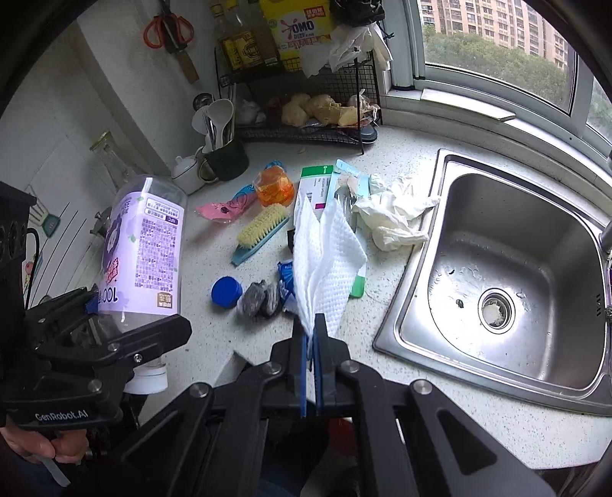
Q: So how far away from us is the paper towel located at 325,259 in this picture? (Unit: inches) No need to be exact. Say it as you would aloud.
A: Six inches.
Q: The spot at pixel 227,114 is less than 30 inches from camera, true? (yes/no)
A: Yes.
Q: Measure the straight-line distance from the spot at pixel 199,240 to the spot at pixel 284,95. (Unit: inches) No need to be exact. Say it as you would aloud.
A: Seventeen inches.
